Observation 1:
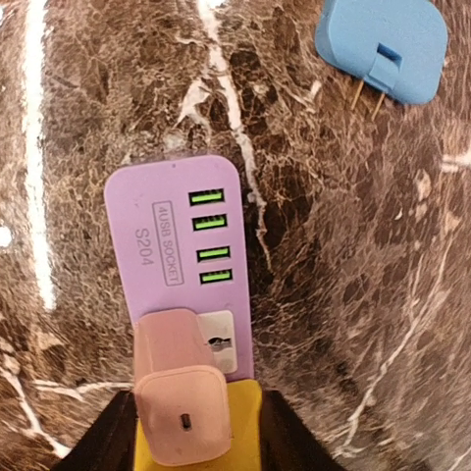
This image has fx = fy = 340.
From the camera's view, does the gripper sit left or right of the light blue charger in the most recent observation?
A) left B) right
A)

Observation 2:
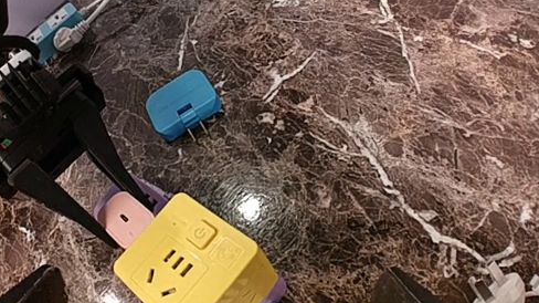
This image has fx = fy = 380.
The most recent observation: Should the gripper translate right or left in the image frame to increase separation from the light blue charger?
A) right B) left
A)

